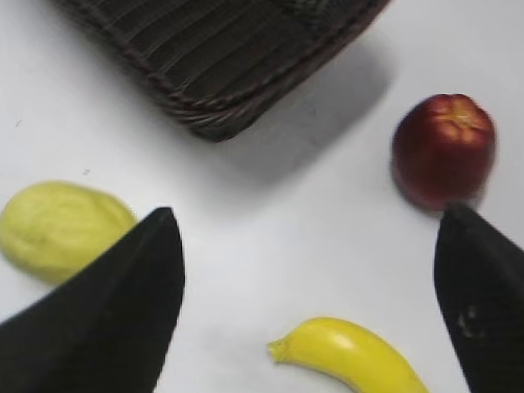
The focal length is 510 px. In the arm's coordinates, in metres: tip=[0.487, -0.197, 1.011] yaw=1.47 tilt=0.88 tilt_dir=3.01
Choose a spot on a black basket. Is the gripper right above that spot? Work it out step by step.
Black basket: pixel (223, 4)
Going straight down, the gripper lands at: (297, 335)
Error right in the image ≈ -0.057 m
Error up in the image ≈ 0.245 m
Image right, in the arm's axes = (cos(yaw), sin(yaw)) = (cos(1.47), sin(1.47)) = (0.101, 0.995)
Image up, in the arm's axes = (-sin(yaw), cos(yaw)) = (-0.995, 0.101)
Move = error right · image right + error up · image up = -0.057 · (0.101, 0.995) + 0.245 · (-0.995, 0.101) = (-0.250, -0.032) m
Target = tip + move = (0.487, -0.197) + (-0.250, -0.032) = (0.237, -0.229) m
Distance to move = √((-0.250)² + (-0.032)²) = 0.252 m
Lined up (within 0.02 m)? 0.252 ≥ 0.02, so no
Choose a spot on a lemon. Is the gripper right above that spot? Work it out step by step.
Lemon: pixel (60, 227)
Going straight down, the gripper lands at: (297, 335)
Error right in the image ≈ -0.130 m
Error up in the image ≈ 0.055 m
Image right, in the arm's axes = (cos(yaw), sin(yaw)) = (cos(1.47), sin(1.47)) = (0.101, 0.995)
Image up, in the arm's axes = (-sin(yaw), cos(yaw)) = (-0.995, 0.101)
Move = error right · image right + error up · image up = -0.130 · (0.101, 0.995) + 0.055 · (-0.995, 0.101) = (-0.068, -0.124) m
Target = tip + move = (0.487, -0.197) + (-0.068, -0.124) = (0.419, -0.321) m
Distance to move = √((-0.068)² + (-0.124)²) = 0.141 m
Lined up (within 0.02 m)? 0.141 ≥ 0.02, so no
